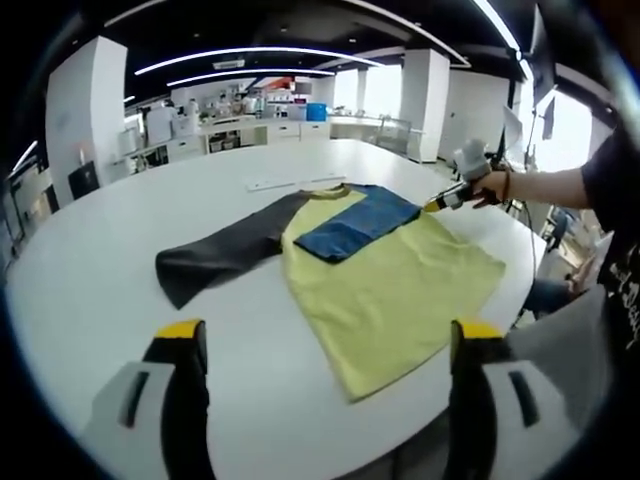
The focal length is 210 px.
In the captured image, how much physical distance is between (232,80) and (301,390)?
7432 mm

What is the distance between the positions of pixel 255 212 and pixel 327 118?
3004 millimetres

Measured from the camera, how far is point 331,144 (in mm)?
1061

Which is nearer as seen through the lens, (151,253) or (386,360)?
(386,360)

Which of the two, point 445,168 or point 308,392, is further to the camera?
point 445,168

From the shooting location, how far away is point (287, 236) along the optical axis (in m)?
0.354

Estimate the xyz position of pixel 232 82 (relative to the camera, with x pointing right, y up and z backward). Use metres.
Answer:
(-2.964, 4.816, -4.819)

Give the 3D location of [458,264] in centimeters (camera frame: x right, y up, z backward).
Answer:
(23.4, -4.9, -32.5)

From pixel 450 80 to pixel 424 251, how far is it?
5.851 m

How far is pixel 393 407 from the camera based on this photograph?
0.491ft

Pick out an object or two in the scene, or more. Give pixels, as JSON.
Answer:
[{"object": "white round tabletop", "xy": [121, 250]}]

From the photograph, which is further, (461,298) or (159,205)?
(159,205)

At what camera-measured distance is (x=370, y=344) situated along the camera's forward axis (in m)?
0.212

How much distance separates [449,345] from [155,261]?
17.44 inches

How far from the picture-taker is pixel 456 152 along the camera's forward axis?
1.154 feet

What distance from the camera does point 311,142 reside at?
107.8 centimetres

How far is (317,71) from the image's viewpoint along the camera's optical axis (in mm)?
5630

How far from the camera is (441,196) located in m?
0.402
